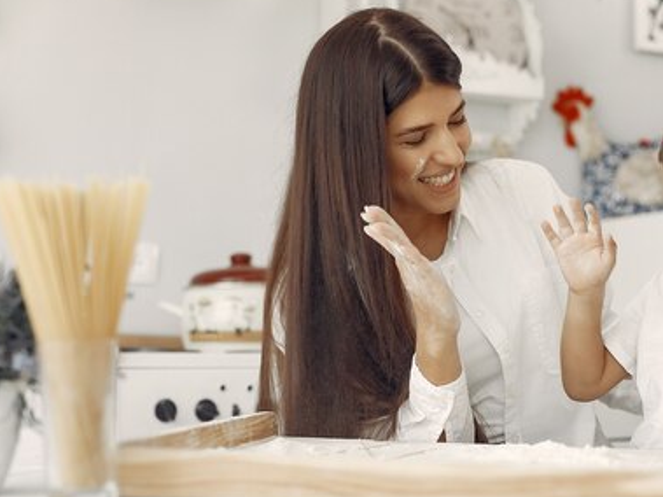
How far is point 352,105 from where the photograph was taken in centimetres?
192

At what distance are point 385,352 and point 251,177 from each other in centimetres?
147

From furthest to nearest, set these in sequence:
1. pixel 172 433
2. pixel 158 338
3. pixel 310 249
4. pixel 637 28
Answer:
pixel 637 28
pixel 158 338
pixel 310 249
pixel 172 433

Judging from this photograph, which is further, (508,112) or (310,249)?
(508,112)

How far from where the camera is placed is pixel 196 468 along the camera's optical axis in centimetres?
97

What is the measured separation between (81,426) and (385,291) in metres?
0.98

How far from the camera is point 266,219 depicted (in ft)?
10.6

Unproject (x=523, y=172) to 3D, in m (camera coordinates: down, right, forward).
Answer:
(-0.12, 0.31, 2.14)

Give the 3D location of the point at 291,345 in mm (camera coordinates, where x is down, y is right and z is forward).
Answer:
(134, -56, 1815)

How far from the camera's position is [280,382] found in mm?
1833

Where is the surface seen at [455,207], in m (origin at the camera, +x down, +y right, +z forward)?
(-0.06, 0.19, 2.02)

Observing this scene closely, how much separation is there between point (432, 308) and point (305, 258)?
317 mm

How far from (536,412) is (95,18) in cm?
161

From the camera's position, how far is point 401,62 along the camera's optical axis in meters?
1.91

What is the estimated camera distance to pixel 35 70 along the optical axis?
3.04 m

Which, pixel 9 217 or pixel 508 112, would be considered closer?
pixel 9 217

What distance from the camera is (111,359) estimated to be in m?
0.92

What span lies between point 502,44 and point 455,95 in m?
1.54

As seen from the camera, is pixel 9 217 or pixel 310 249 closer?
pixel 9 217

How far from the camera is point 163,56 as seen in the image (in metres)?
3.16

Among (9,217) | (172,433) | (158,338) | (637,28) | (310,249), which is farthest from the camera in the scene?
(637,28)

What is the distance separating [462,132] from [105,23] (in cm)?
140

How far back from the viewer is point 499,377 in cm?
201
